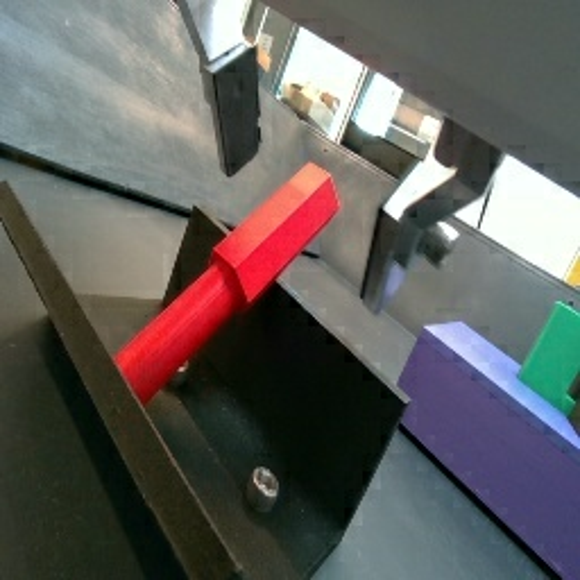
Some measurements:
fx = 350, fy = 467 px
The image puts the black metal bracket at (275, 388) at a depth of 14 cm.
